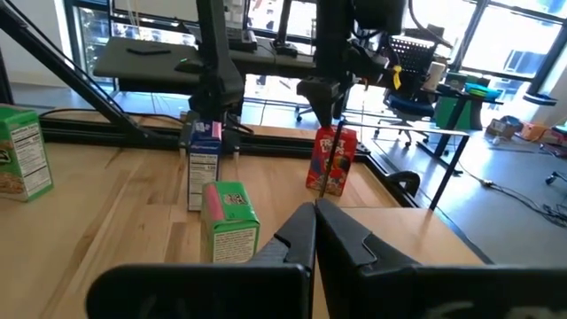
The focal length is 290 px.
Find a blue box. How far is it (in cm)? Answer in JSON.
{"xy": [205, 140], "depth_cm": 38.7}
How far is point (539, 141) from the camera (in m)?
4.486
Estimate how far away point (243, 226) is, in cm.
25.1
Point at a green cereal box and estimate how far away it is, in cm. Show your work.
Position in the image: (24, 167)
Edges: (26, 110), (26, 200)
Apparent size = 200 - 110 = 90 px
Physical size ≈ 12.2 cm
Depth = focal length × physical size / apparent size = 290 × 12.2 / 90 = 39.3 cm
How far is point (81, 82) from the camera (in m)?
0.508
